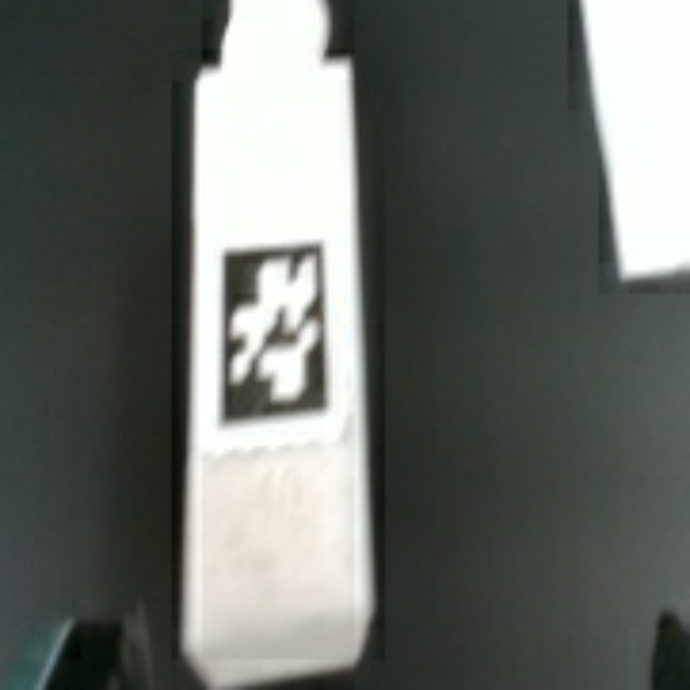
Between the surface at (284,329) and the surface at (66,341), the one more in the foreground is the surface at (284,329).
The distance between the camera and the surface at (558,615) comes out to 13.2 centimeters.
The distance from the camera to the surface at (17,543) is 13.3 centimeters.
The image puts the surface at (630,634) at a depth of 13.1 centimeters.
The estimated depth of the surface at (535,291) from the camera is 14.9 centimeters.
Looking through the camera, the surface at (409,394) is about 14.2 centimeters away.
